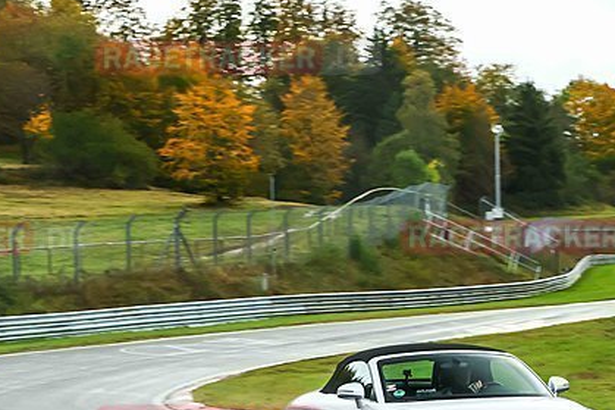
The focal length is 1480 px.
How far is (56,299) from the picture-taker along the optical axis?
48.1m

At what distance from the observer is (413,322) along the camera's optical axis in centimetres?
4855

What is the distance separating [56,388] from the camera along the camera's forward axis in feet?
92.0

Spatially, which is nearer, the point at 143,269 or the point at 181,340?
the point at 181,340

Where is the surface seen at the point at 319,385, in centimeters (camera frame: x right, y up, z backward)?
(24, -362, -2969)

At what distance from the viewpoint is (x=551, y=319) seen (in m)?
46.2

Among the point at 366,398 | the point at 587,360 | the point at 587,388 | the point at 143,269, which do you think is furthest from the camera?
the point at 143,269

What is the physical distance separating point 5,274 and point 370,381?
3686 centimetres

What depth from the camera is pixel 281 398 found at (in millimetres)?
27260

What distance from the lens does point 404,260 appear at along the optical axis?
64524mm

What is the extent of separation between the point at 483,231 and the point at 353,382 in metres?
62.3

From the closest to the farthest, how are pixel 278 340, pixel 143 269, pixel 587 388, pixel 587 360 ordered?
pixel 587 388 → pixel 587 360 → pixel 278 340 → pixel 143 269

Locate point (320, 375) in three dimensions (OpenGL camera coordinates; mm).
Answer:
(291, -3720, -32314)

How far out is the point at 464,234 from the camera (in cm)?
7073

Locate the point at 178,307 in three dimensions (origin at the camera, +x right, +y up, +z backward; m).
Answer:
(-4.27, -3.39, -48.78)

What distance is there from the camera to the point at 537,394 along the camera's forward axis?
1230 centimetres

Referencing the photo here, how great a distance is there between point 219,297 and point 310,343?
12.7m

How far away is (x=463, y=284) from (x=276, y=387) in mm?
36041

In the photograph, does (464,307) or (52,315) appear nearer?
(52,315)

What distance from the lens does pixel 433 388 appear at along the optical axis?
12.3 m

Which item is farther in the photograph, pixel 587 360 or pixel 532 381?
pixel 587 360

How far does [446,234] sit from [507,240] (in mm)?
6679

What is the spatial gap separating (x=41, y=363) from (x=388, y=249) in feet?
103
